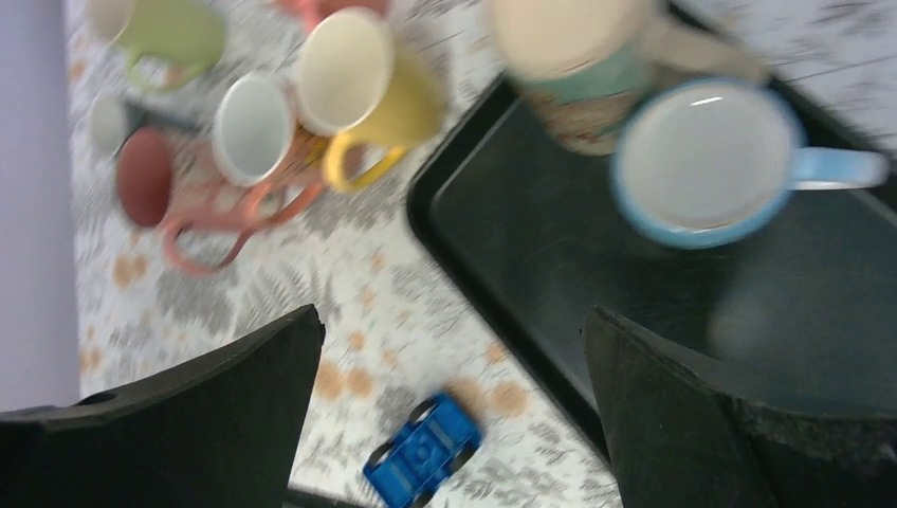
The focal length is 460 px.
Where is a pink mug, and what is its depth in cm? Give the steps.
Pixel: (176, 201)
Edge pixels: (120, 200), (310, 203)
Span in pixels = sqrt((310 - 120)^2 + (203 - 200)^2) = 190 px
True span ≈ 16.3 cm
Depth = focal length * true span / span in pixels = 460 * 16.3 / 190 = 39.5 cm
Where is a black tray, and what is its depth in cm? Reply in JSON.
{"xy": [776, 302], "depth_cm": 28.2}
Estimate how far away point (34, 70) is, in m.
0.662
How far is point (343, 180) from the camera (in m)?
0.323
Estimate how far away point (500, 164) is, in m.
0.361
